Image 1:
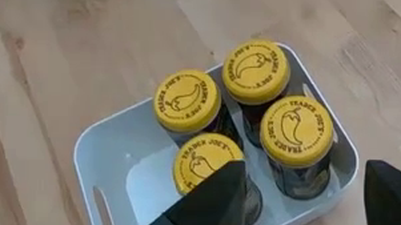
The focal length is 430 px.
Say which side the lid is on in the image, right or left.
Right
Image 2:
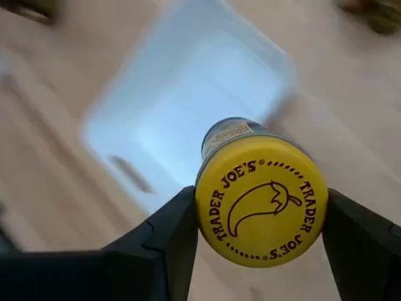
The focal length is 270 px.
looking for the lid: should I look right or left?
Right
